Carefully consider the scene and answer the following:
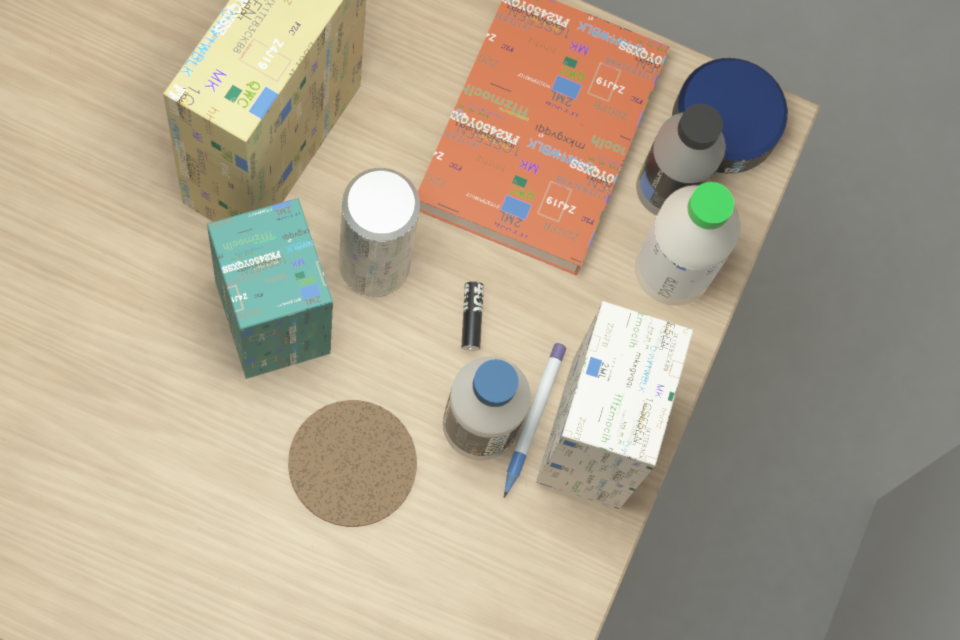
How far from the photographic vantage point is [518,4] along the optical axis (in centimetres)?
143.8

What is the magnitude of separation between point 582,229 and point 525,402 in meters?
0.17

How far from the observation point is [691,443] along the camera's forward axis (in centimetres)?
231.9

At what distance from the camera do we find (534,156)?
1.40 metres

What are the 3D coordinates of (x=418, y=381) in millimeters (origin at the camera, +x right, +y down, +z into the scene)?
(-45, 45, 1367)

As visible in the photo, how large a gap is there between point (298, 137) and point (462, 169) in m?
0.14

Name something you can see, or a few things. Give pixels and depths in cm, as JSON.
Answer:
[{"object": "battery", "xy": [472, 316], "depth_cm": 137.1}, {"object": "can", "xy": [739, 108], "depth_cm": 141.6}]

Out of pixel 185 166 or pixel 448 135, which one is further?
pixel 448 135

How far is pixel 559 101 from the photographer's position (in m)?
1.42

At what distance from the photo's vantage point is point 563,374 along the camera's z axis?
1379 mm

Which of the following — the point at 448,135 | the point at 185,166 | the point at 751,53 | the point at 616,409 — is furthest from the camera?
the point at 751,53

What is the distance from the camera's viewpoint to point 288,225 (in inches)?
49.55

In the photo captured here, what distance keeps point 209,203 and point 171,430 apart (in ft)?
0.55

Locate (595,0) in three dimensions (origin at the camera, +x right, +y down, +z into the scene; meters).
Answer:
(0.154, -0.426, 2.486)

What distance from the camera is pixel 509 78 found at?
1.42m

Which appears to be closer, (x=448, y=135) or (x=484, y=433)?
(x=484, y=433)

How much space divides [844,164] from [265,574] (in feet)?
4.44

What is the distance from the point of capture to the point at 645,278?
138.5cm
